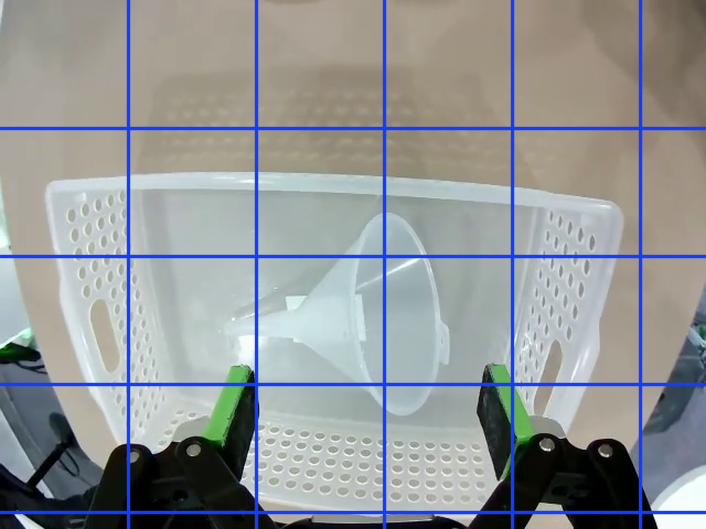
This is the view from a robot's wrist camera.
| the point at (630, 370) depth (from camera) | 25.3cm |
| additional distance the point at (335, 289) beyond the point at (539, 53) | 6.8cm |
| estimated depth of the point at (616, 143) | 19.8cm |
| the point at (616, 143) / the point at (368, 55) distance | 15.7cm |
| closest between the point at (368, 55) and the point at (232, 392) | the point at (232, 392) |
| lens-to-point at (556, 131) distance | 20.2cm |
